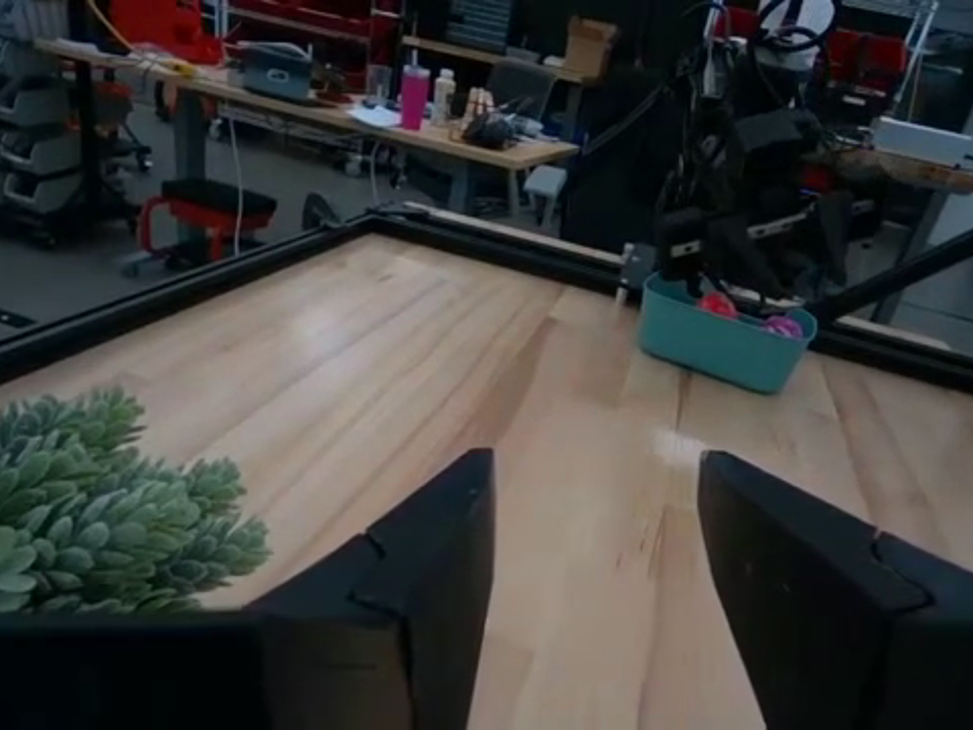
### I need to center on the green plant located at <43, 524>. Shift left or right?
To line up with the green plant located at <43, 524>, the gripper must shift left.

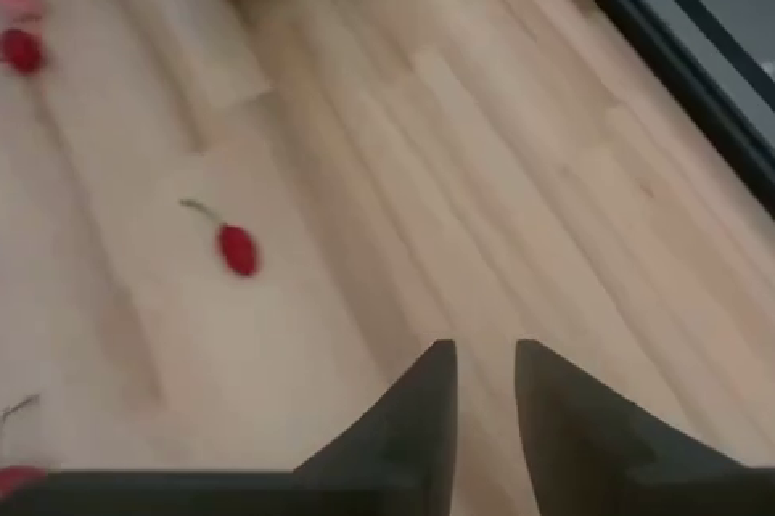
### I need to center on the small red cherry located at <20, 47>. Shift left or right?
To line up with the small red cherry located at <20, 47>, the gripper must shift left.

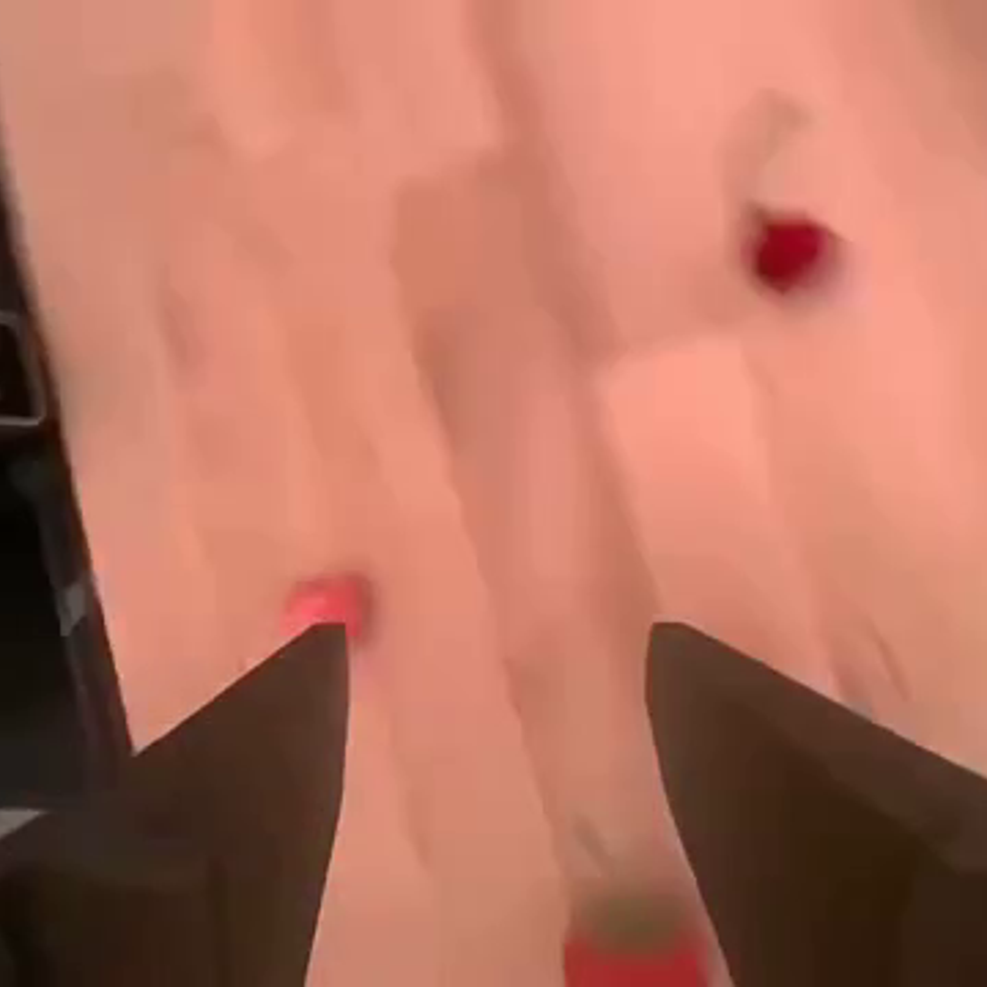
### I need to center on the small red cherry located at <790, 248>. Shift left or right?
To line up with the small red cherry located at <790, 248>, the gripper must shift right.

